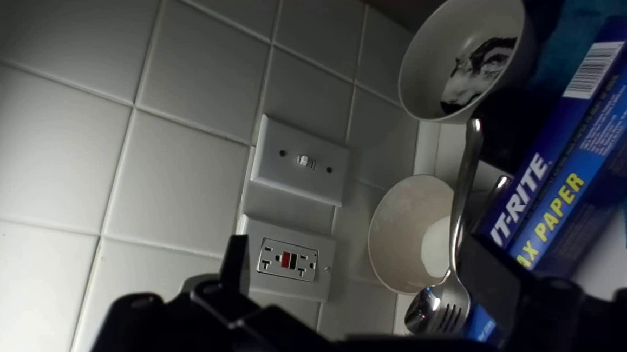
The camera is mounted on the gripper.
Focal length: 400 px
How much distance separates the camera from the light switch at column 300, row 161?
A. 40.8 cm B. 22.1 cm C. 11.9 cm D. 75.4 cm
A
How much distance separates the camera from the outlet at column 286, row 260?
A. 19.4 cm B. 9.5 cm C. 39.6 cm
C
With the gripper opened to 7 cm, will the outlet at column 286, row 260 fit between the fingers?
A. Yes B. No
A
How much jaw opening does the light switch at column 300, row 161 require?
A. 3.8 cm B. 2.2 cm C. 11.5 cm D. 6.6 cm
D
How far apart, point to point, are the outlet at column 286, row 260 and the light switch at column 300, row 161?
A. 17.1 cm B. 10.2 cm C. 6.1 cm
B
